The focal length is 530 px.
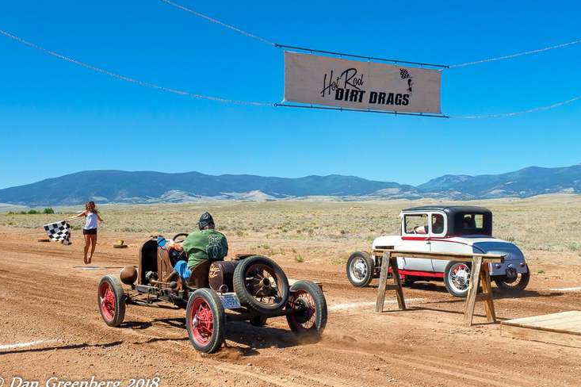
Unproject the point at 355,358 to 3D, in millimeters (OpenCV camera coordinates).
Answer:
(806, 2050, 6539)

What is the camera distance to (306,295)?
25.4 ft

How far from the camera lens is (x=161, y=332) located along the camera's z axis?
818 cm

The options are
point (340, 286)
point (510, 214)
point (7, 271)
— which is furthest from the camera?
point (510, 214)

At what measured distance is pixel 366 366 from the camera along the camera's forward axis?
6.20 m

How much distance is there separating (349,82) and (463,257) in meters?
7.27

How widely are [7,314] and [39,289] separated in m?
2.94

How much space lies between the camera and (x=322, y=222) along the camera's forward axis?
177ft

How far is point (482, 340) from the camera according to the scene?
760 cm

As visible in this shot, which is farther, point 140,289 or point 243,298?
point 140,289

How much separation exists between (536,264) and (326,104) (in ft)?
29.0

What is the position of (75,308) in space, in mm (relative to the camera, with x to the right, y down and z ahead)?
(-4073, 2187, 10037)

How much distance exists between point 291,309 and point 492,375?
285 centimetres

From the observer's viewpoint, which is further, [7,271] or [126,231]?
[126,231]

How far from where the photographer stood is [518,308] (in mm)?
10112

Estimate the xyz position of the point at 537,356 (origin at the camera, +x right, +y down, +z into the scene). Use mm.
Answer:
(3116, 2059, 6649)

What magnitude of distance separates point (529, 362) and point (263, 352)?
10.9 feet

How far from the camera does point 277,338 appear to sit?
307 inches

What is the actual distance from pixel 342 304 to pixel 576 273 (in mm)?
8357

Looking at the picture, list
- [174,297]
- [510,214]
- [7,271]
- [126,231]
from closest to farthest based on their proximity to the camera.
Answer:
[174,297] → [7,271] → [126,231] → [510,214]

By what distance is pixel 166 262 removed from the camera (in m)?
8.39

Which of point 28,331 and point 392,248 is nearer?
point 28,331

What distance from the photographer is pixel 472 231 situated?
12570 millimetres
